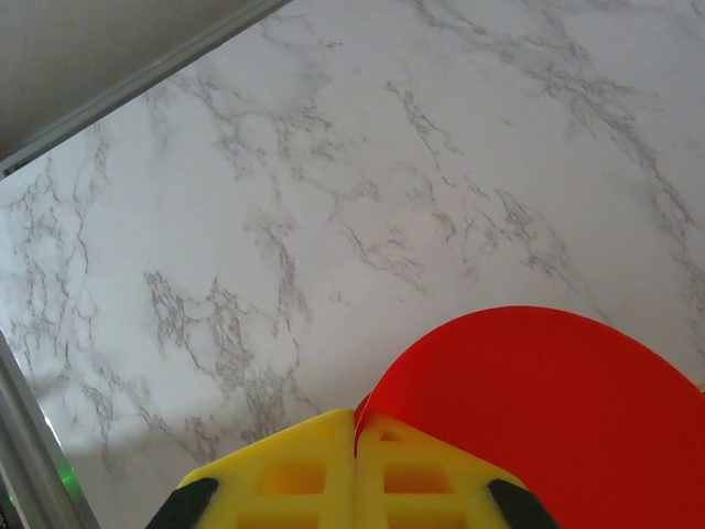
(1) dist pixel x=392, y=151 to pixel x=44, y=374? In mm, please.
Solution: 319 millimetres
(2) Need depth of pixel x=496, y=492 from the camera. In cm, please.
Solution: 6.1 centimetres
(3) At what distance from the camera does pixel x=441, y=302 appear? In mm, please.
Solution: 320 millimetres
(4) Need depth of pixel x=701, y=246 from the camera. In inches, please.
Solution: 12.7 inches
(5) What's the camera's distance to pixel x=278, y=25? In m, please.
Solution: 0.420 metres
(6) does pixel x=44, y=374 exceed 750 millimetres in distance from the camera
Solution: no
